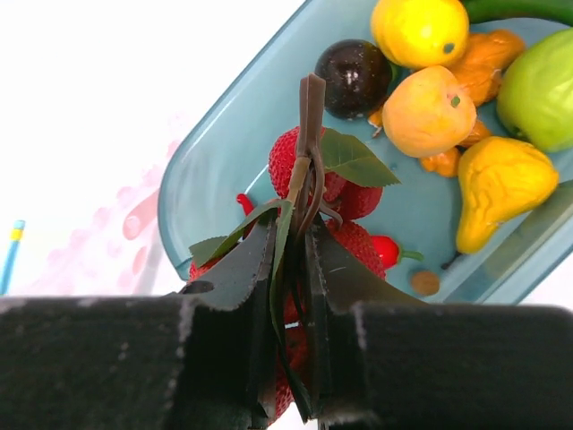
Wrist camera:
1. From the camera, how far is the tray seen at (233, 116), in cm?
29.9 cm
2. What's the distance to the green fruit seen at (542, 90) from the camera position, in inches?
9.8 in
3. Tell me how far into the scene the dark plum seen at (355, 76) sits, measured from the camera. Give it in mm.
292 mm
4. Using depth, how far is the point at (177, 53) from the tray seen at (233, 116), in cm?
20.0 cm
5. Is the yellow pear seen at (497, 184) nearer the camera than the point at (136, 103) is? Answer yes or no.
yes
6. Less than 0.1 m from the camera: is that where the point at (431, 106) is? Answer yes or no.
no
